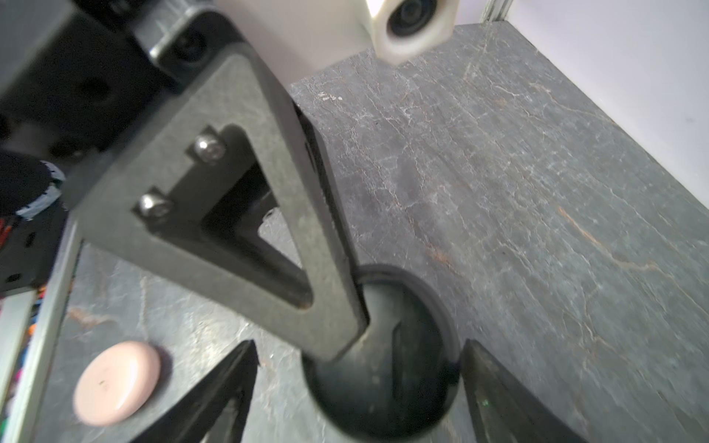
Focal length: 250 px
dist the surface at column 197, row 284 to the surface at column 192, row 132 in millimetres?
39 millimetres

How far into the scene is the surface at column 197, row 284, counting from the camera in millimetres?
70 millimetres

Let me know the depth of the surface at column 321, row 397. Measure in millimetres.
70 millimetres

